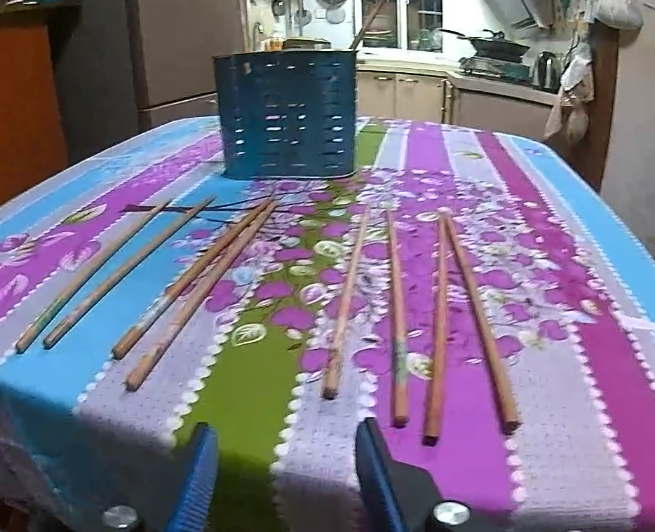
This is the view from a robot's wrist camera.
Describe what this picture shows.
Several wooden chopsticks are laid out in front of a blue perforated holder on a table with a colourful striped, flowered cloth, with a kitchen counter and stove behind and two gripper fingers at the bottom edge.

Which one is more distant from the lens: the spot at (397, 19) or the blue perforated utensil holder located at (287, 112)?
The spot at (397, 19).

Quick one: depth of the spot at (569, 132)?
55.3 inches.

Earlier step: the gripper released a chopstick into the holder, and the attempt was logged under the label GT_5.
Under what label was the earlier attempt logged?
GT_5

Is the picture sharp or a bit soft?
The picture is a bit soft, with fine details slightly blurred.

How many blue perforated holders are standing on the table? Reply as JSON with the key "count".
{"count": 1}

